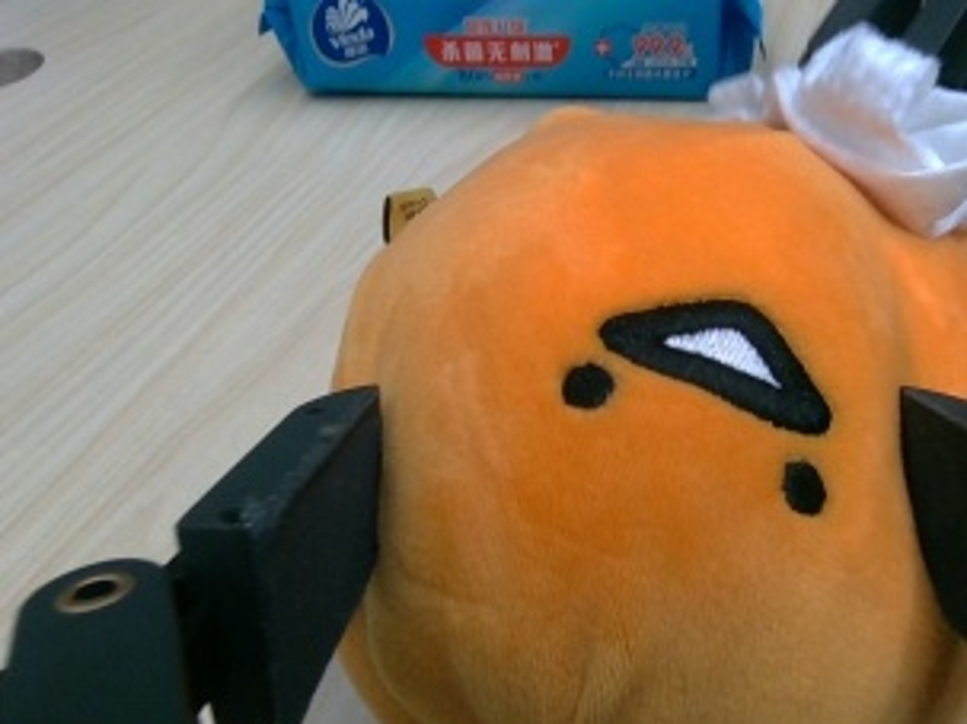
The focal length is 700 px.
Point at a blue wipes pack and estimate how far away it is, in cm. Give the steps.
Position in the image: (627, 49)
Edges: (285, 49), (751, 49)
Apparent size = 751 - 285 = 466 px
Physical size: about 20.0 cm
Depth = focal length * physical size / apparent size = 700 * 20.0 / 466 = 30.0 cm
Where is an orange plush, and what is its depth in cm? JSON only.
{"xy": [652, 317], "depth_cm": 8.3}
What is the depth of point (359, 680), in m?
0.094
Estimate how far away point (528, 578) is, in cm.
7.7
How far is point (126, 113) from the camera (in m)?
0.313
